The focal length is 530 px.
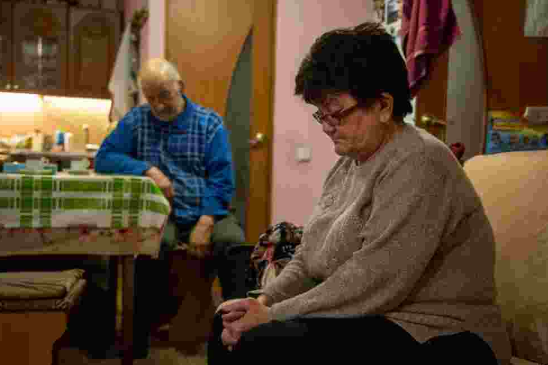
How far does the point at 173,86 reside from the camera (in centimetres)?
248

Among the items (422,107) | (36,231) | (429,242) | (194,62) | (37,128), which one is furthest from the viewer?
(37,128)

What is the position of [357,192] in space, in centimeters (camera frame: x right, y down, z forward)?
(18, 2, 116)

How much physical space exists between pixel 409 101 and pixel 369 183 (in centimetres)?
22

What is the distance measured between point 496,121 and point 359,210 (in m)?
1.16

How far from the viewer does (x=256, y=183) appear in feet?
11.4

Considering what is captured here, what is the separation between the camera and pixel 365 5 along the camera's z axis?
11.7 ft

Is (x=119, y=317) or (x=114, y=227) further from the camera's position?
(x=119, y=317)

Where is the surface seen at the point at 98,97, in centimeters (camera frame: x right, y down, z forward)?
(-166, -80, 500)

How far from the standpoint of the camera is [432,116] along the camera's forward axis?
2.44 metres

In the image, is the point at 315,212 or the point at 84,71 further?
the point at 84,71

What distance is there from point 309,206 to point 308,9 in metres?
1.31

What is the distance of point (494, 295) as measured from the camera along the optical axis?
1072 millimetres

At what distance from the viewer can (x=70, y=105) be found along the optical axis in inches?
199

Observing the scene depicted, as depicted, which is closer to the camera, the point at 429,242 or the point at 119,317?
the point at 429,242

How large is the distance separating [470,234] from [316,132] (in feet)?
8.27

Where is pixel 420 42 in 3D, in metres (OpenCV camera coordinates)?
(0.54, -0.52, 1.95)

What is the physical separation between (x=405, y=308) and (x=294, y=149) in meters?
2.53

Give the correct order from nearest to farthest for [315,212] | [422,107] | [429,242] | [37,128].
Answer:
[429,242]
[315,212]
[422,107]
[37,128]

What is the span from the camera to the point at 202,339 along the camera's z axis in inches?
98.0

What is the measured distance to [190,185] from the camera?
2.49 metres

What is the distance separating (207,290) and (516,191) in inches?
61.9

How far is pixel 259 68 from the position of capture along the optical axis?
11.3 ft
